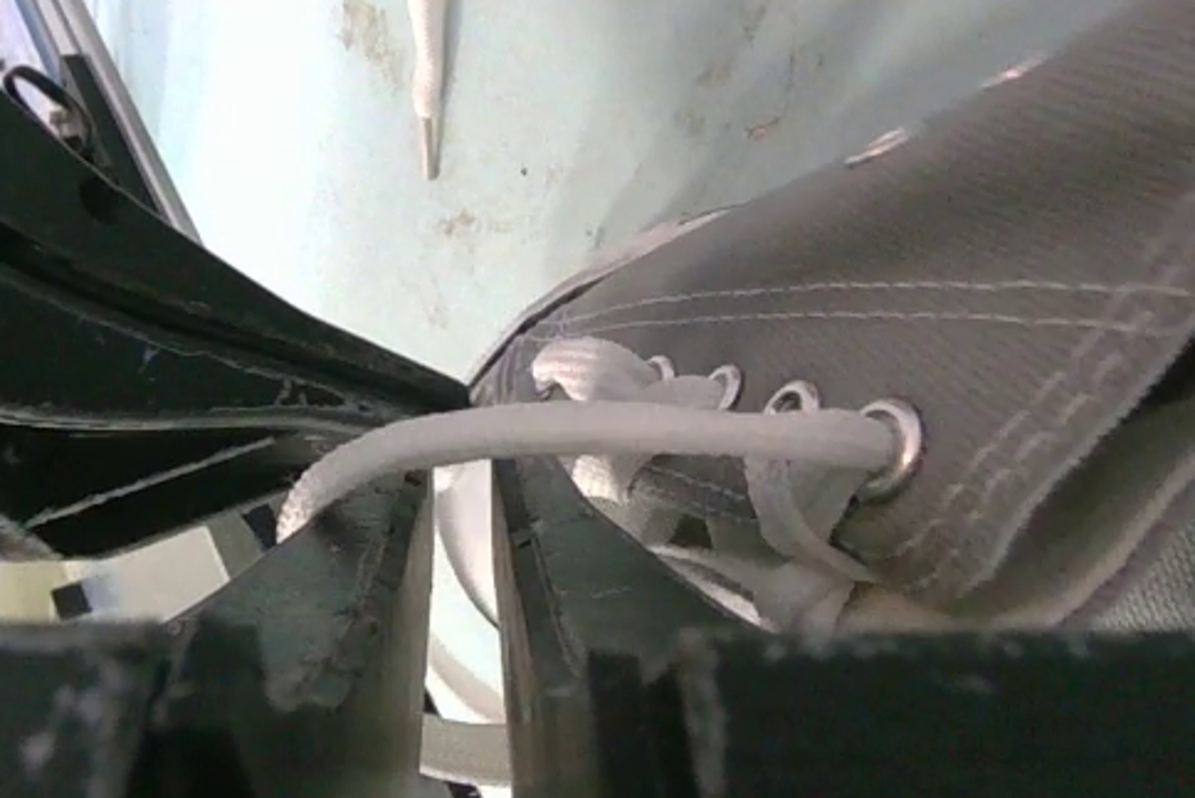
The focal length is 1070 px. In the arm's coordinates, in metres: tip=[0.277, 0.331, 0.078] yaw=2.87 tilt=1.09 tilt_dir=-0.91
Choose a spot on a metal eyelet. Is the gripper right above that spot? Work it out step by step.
Metal eyelet: at (887, 411)
Spot straight below the gripper: (801, 332)
Error right in the image ≈ 0.063 m
Error up in the image ≈ 0.026 m (measured parallel to the ground, though from here the point appears below the landing spot)
Image right, in the arm's axes = (cos(yaw), sin(yaw)) = (cos(2.87), sin(2.87)) = (-0.963, 0.268)
Image up, in the arm's axes = (-sin(yaw), cos(yaw)) = (-0.268, -0.963)
Move = error right × image right + error up × image up = 0.063 × (-0.963, 0.268) + 0.026 × (-0.268, -0.963) = (-0.068, -0.008) m
New position = tip + move = (0.277, 0.331) + (-0.068, -0.008) = (0.209, 0.323) m
Length of the move = √((-0.068)² + (-0.008)²) = 0.068 m
Lined up (within 0.02 m)? 0.068 ≥ 0.02, so no
